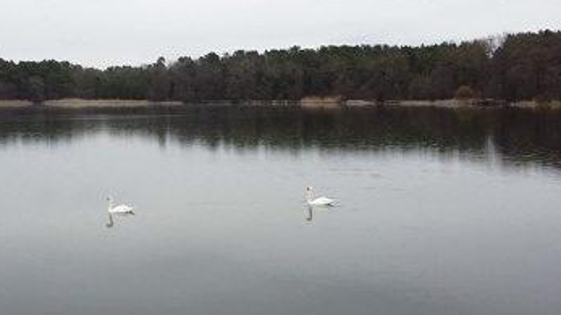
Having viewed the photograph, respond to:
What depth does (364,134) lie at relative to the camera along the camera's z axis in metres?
40.2

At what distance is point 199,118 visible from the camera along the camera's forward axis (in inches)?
2480

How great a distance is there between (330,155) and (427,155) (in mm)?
3723

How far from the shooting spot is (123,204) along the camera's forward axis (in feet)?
62.1

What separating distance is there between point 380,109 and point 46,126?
3886 centimetres

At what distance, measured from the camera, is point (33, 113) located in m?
76.7

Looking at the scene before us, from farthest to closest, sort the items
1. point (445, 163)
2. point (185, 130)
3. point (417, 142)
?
1. point (185, 130)
2. point (417, 142)
3. point (445, 163)

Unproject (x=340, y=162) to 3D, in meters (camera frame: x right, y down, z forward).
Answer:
(2.15, 0.18, 27.53)

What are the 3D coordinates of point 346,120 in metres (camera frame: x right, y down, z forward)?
(4.83, -2.74, 55.82)

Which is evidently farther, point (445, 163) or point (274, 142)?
point (274, 142)

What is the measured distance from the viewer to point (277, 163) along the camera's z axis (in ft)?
90.6

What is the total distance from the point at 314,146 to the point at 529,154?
9.14 meters

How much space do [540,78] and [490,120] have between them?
26441 mm

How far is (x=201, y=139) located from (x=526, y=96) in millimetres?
49252

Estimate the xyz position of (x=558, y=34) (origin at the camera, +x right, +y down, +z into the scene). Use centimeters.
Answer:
(2735, -1214, 7647)

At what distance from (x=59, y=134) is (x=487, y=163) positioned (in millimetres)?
25804

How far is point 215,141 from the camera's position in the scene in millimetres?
37671

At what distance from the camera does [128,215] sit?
1715 centimetres

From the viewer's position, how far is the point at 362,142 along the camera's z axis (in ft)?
115

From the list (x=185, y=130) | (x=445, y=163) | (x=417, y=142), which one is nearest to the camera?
(x=445, y=163)

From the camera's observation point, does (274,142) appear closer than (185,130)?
Yes

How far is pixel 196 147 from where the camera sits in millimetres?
34399
